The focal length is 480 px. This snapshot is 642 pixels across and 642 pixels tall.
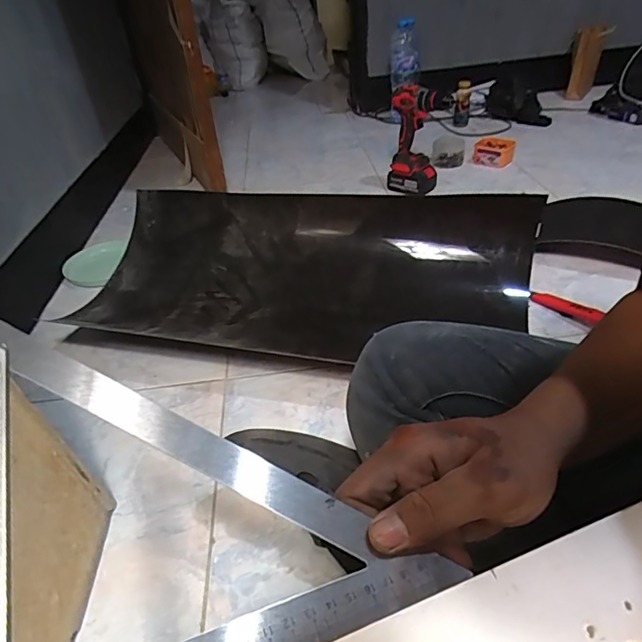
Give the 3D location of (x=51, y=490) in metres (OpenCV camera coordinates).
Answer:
(-0.270, 0.170, 0.483)

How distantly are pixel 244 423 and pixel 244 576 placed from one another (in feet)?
0.721

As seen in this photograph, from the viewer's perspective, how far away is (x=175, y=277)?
95.9cm

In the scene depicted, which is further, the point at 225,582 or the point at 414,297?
the point at 414,297

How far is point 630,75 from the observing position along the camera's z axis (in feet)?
6.465

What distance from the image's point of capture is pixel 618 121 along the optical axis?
1671mm

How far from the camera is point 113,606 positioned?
0.501 m

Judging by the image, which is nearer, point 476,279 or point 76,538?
point 76,538

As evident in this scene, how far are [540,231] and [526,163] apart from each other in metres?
0.700

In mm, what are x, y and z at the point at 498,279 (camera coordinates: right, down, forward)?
(317, -73, 857)

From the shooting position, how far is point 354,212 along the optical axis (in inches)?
34.83

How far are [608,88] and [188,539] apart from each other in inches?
90.25

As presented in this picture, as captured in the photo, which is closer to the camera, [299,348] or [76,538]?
[76,538]

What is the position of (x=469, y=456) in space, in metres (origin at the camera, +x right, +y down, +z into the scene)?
(0.077, 0.070, 0.249)

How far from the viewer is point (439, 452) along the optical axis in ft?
0.817

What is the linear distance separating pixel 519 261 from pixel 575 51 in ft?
5.323

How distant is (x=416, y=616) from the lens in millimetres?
212

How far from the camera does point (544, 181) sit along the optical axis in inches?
53.48

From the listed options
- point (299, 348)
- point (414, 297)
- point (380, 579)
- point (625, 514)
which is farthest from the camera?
point (414, 297)

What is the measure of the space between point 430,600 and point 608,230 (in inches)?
33.85

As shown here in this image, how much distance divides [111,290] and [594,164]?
1.344 meters

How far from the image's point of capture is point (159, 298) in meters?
0.912

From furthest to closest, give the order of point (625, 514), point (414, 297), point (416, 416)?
point (414, 297), point (416, 416), point (625, 514)
